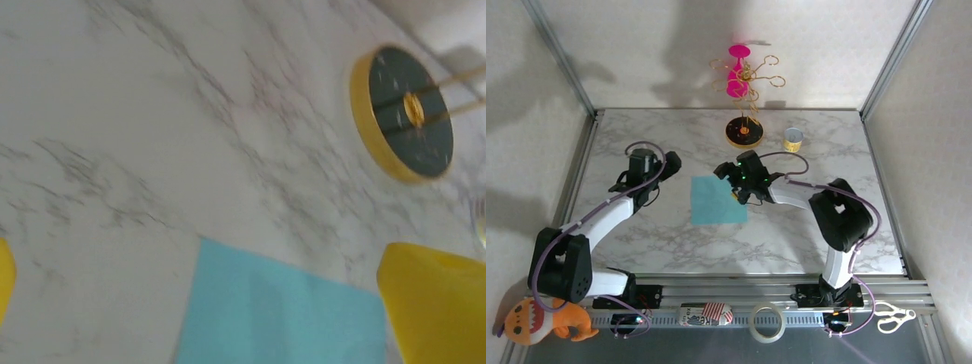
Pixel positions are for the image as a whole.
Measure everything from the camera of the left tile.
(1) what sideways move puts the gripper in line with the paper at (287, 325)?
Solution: 6.6 cm to the right
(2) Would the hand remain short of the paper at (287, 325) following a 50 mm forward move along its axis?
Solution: Yes
